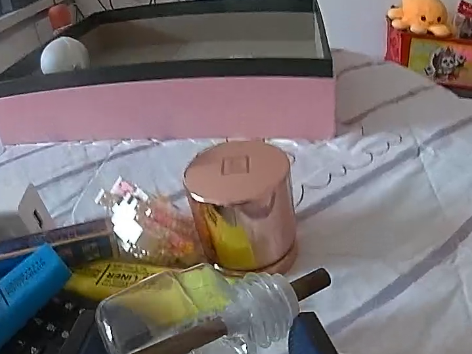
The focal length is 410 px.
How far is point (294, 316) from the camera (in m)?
0.115
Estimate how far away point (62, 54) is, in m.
0.308
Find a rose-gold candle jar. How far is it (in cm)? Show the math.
Pixel: (241, 209)
Edges: (192, 212), (293, 203)
Apparent span = sqrt((293 - 192)**2 + (212 - 203)**2) = 101 px
Actual span ~ 4.1 cm
Depth = focal length * actual span / apparent span = 410 * 4.1 / 101 = 16.6 cm
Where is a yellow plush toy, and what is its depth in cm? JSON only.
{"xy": [424, 12], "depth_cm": 89.9}
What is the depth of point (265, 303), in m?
0.115
